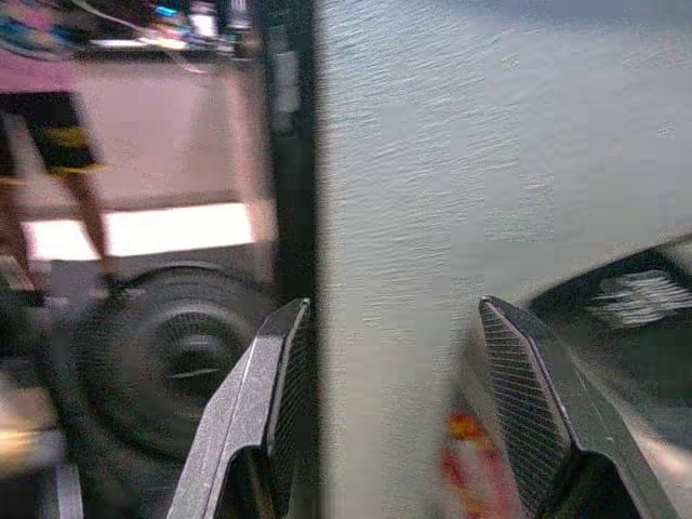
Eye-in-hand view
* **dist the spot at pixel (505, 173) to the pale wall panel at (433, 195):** 7.5 centimetres
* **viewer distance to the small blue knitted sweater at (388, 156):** Not in frame
